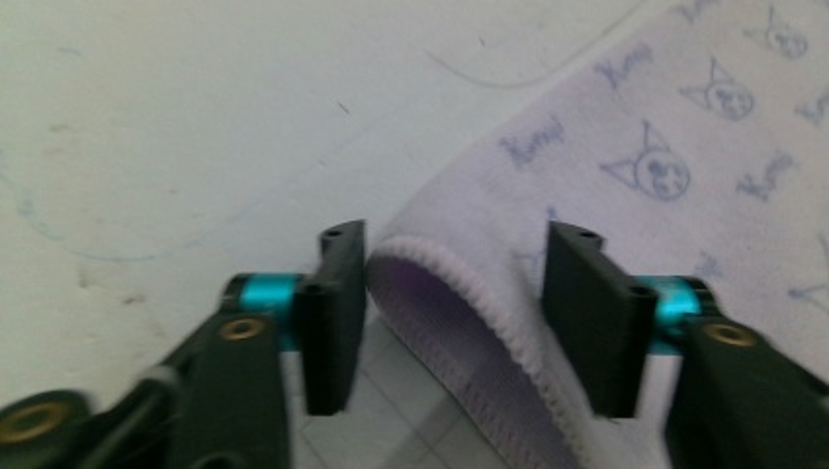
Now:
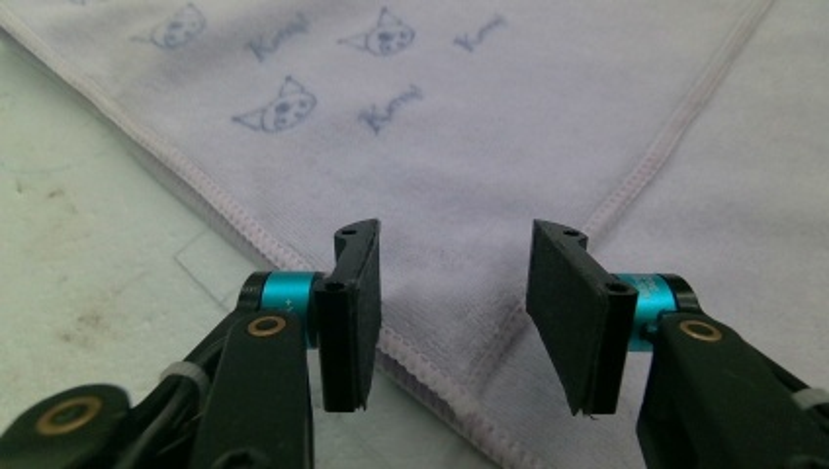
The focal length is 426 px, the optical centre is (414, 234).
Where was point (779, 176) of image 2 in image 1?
out of view
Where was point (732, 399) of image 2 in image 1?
on the gripper
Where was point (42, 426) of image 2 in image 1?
on the gripper
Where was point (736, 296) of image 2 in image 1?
out of view
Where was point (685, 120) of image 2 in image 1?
out of view
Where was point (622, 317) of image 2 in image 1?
on the gripper
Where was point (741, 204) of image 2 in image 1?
out of view
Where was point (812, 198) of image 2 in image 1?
out of view
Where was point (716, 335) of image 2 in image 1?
on the gripper
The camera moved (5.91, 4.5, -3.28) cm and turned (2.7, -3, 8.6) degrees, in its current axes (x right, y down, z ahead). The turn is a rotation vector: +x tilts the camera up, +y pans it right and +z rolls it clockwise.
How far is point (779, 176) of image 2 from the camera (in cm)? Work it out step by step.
Match in image 1: out of view, so can't triangulate
Depth by eye ~ 13.9 cm
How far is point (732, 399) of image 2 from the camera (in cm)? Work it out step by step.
Match in image 1: it moves with the camera, so can't triangulate
Depth by eye ~ 5.4 cm
